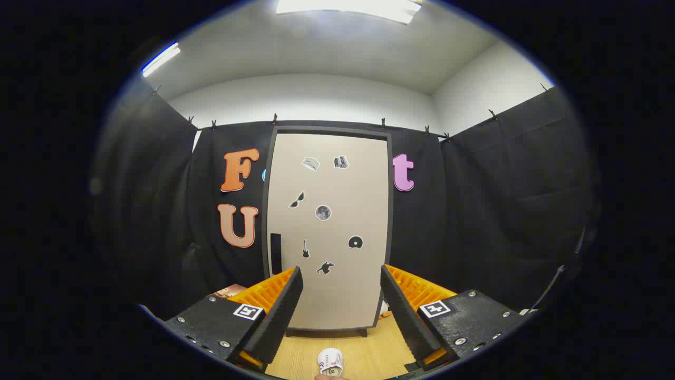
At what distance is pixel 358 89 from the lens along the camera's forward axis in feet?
4.31

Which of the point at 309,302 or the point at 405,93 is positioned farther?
the point at 405,93

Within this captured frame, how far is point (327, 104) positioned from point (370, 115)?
1.216ft

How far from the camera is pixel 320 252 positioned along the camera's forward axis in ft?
1.41

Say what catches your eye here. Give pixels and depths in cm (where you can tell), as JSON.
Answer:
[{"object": "closed cabinet", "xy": [330, 227], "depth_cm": 44.1}, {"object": "shoe", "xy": [331, 361]}]

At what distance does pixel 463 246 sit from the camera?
0.90 meters

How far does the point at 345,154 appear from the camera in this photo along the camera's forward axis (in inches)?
18.56

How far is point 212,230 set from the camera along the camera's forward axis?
852mm

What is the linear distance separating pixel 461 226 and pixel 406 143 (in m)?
0.76

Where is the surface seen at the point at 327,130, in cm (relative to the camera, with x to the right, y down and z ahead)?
(-4.5, -22.5, 47.7)

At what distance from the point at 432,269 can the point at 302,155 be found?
1203 millimetres

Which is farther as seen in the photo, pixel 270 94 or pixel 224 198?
pixel 270 94

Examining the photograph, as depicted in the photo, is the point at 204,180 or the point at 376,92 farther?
the point at 376,92

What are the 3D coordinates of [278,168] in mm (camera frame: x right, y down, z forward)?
(-175, -90, 441)

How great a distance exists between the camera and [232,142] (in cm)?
94.0

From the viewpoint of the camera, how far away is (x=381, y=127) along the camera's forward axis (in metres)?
1.08

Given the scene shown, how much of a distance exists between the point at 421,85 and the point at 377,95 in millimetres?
651

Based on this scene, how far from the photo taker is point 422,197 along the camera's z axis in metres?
1.07
